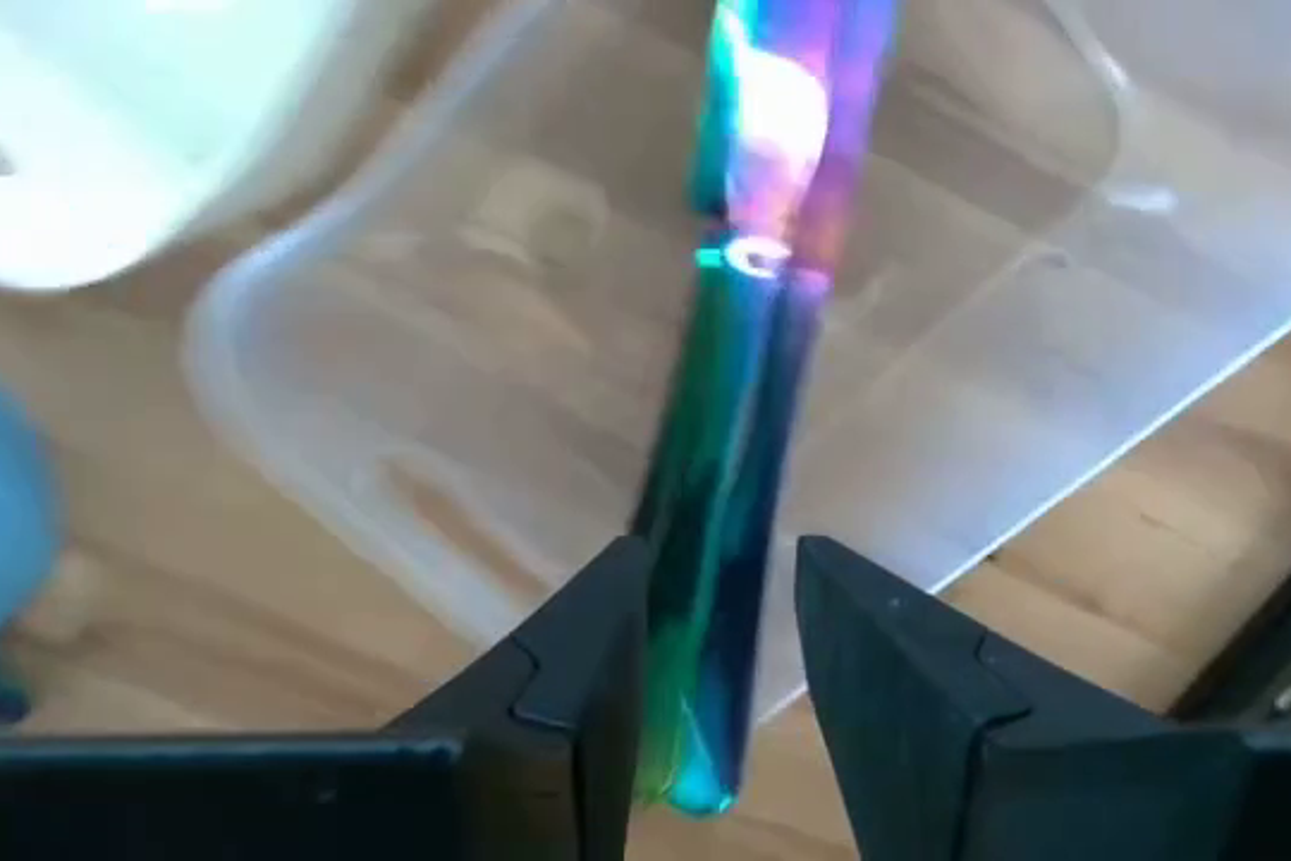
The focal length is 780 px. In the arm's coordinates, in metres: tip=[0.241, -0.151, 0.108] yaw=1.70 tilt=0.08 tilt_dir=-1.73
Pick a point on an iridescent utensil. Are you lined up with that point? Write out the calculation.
Iridescent utensil: pixel (744, 359)
Going straight down, the gripper lands at: (730, 446)
Offset right in the picture: about 0.002 m
Offset up in the picture: about 0.017 m
Picture right, in the arm's axes = (cos(yaw), sin(yaw)) = (cos(1.70), sin(1.70)) = (-0.129, 0.992)
Picture up, in the arm's axes = (-sin(yaw), cos(yaw)) = (-0.992, -0.129)
Move = offset right * picture right + offset up * picture up = 0.002 * (-0.129, 0.992) + 0.017 * (-0.992, -0.129) = (-0.017, 0.000) m
Target = tip + move = (0.241, -0.151) + (-0.017, 0.000) = (0.224, -0.151) m
Distance to move = sqrt((-0.017)^2 + 0.000^2) = 0.017 m
Lined up (within 0.02 m)? 0.017 < 0.02, so yes
